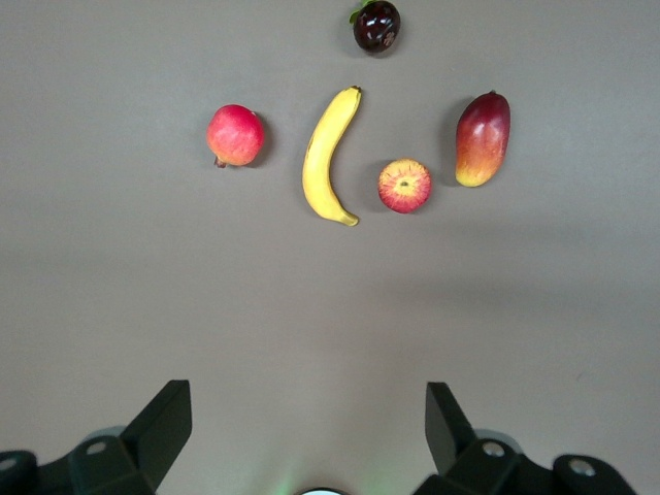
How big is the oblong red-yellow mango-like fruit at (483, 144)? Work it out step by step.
Physical size ~ 11.3 cm
Endpoints: (483, 95), (483, 184)
Apparent size = 184 - 95 = 89 px
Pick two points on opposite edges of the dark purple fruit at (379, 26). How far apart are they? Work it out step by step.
Physical size ~ 5.8 cm
Endpoints: (354, 26), (399, 26)
Apparent size = 399 - 354 = 45 px
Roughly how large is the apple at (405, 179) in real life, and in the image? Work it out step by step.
Physical size ~ 7.1 cm
Endpoints: (405, 158), (405, 212)
Apparent size = 212 - 158 = 54 px
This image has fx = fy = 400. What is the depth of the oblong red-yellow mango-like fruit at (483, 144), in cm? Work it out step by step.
Depth = focal length * physical size / apparent size = 400 * 11.3 / 89 = 50.8 cm
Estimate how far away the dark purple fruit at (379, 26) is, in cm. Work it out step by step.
Depth = focal length * physical size / apparent size = 400 * 5.8 / 45 = 51.6 cm
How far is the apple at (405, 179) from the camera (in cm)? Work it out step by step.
Depth = focal length * physical size / apparent size = 400 * 7.1 / 54 = 52.6 cm
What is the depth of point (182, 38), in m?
0.566
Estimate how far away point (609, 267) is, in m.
0.585
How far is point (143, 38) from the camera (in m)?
0.570
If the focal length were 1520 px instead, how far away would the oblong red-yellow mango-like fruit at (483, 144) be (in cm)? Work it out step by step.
Depth = focal length * physical size / apparent size = 1520 * 11.3 / 89 = 193.0 cm
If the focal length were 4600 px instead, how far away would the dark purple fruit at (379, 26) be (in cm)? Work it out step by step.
Depth = focal length * physical size / apparent size = 4600 * 5.8 / 45 = 592.9 cm
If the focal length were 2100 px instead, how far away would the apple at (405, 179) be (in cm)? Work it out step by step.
Depth = focal length * physical size / apparent size = 2100 * 7.1 / 54 = 276.1 cm
